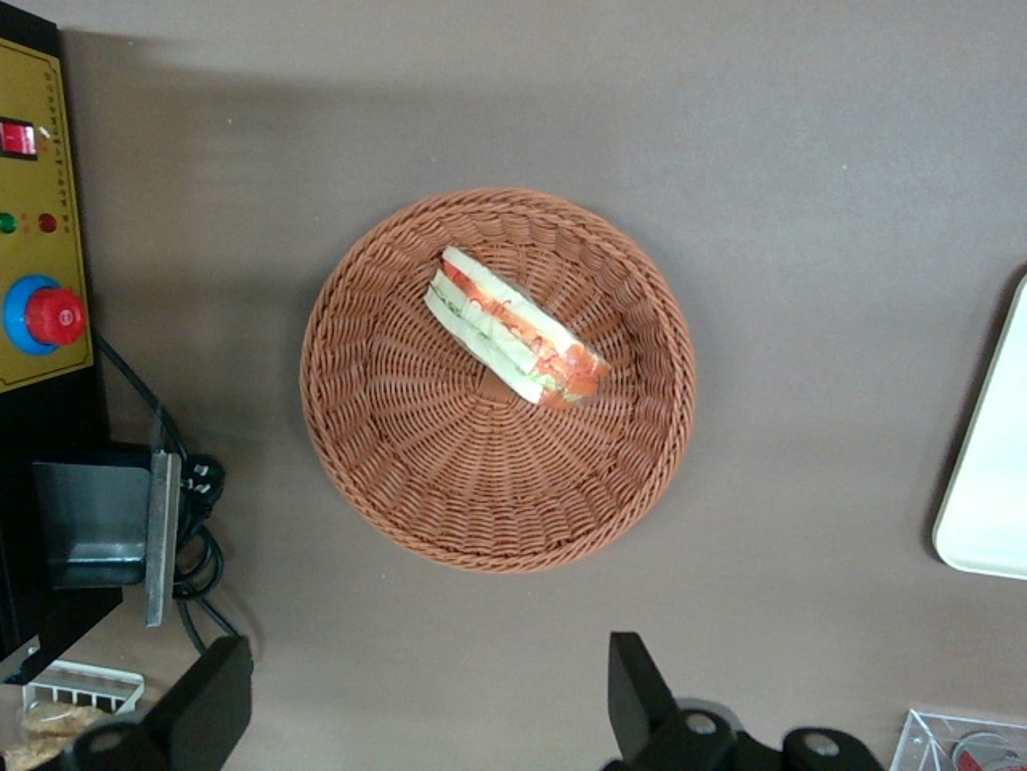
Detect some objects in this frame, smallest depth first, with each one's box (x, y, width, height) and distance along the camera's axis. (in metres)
- wrapped sandwich: [425, 247, 185, 161], 0.403 m
- yellow black control box: [0, 39, 93, 355], 0.448 m
- brown wicker basket: [300, 190, 395, 382], 0.514 m
- white tray: [934, 278, 93, 302], 0.517 m
- white plastic basket: [22, 660, 122, 53], 0.612 m

